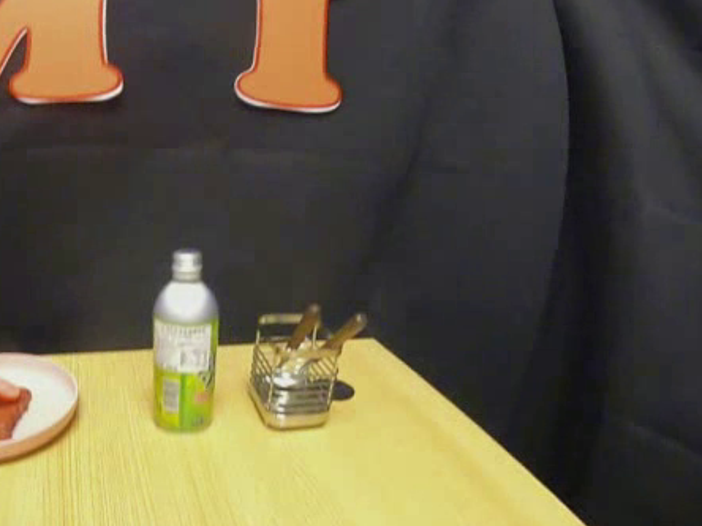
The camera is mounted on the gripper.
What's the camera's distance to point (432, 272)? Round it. 83 centimetres or so.
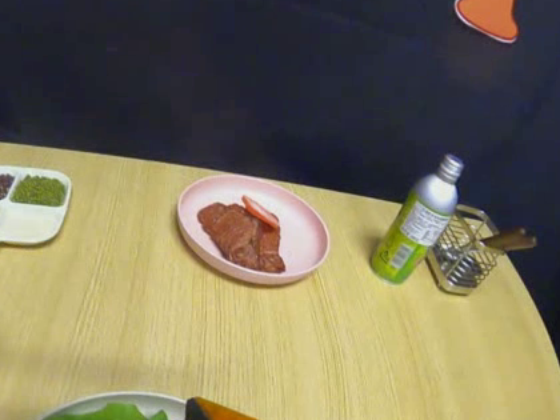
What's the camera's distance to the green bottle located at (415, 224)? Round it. 54 centimetres or so.
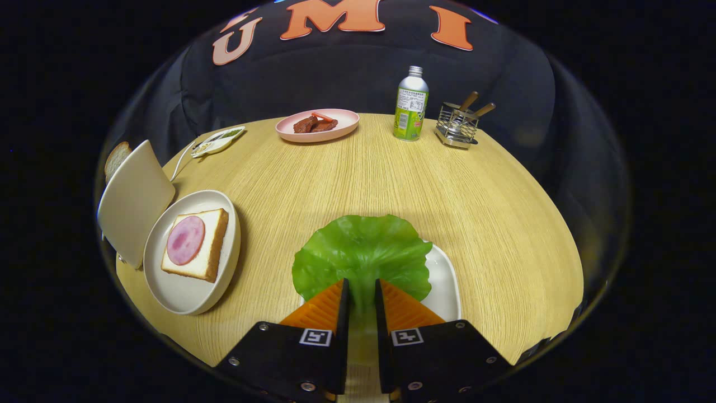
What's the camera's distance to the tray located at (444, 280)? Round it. 15 centimetres or so.
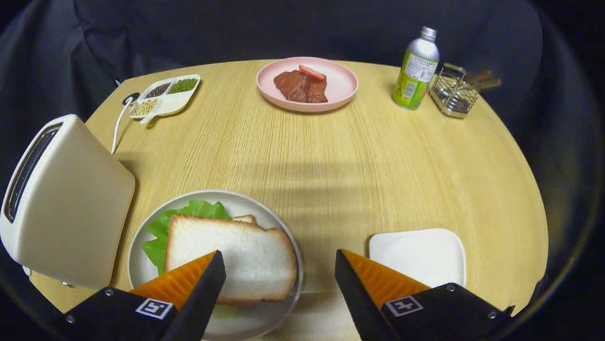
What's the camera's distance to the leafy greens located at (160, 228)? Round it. 21 centimetres or so.
